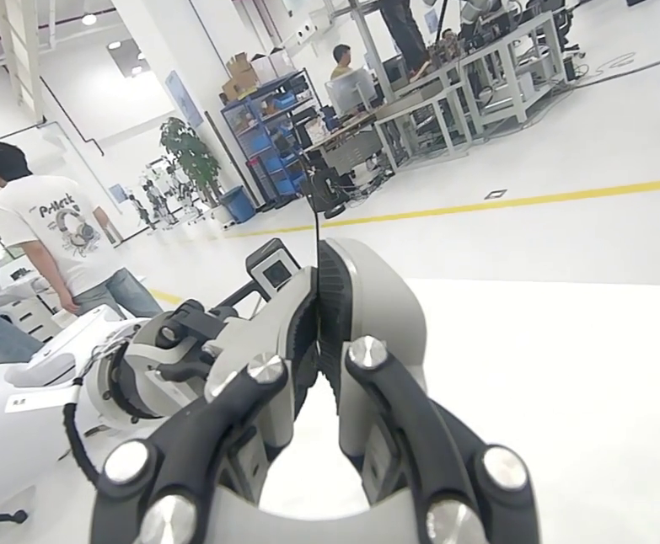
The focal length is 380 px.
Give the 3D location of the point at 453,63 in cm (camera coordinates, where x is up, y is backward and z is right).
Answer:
(197.6, -353.7, 116.1)

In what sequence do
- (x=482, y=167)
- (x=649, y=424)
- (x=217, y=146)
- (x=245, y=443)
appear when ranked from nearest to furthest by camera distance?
1. (x=245, y=443)
2. (x=649, y=424)
3. (x=482, y=167)
4. (x=217, y=146)

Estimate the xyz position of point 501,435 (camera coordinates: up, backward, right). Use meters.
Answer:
(-0.167, -0.395, 0.174)

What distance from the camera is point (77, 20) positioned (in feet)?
18.892

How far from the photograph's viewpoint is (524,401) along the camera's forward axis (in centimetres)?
41.7

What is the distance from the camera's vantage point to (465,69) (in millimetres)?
3708

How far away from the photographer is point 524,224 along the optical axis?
2.132 m

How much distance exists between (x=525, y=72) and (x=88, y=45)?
651.2cm

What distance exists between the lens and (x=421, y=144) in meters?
4.276

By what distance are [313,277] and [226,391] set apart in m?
0.046

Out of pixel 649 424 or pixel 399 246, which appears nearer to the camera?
pixel 649 424

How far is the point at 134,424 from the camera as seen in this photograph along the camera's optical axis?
260 mm

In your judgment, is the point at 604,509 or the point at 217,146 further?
the point at 217,146

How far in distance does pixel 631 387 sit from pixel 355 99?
14.262 feet

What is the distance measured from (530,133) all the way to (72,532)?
4.115 meters

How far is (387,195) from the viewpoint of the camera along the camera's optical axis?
372.6cm

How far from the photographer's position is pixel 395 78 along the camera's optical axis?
4214 mm

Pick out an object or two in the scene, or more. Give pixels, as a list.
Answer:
- strap (316,216)
